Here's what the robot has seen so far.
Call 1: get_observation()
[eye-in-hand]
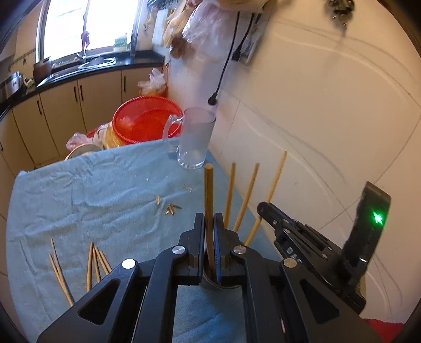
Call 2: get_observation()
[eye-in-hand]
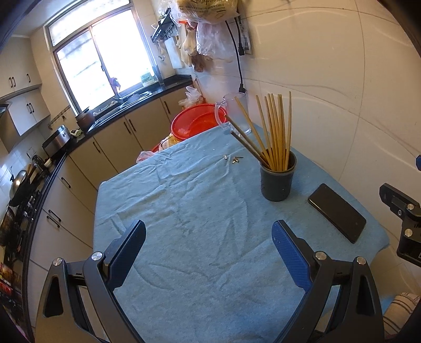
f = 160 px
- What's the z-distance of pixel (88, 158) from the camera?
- 50.2 inches
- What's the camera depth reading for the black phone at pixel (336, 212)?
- 10.9 inches
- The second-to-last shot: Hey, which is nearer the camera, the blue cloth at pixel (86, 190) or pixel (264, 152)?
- the blue cloth at pixel (86, 190)
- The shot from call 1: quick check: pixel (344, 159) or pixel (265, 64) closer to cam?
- pixel (344, 159)
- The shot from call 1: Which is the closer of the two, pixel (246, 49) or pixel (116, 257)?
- pixel (116, 257)
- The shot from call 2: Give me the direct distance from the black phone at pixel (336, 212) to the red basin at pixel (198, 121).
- 37.4 inches
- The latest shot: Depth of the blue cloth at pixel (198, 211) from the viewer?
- 15.4 inches
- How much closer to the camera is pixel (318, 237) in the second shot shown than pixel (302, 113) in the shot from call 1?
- 2.2 inches
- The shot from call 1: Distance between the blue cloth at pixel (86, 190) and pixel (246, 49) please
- 23.5 inches
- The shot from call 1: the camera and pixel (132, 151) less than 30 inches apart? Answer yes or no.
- yes
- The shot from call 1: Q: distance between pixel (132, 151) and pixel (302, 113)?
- 18.6 inches
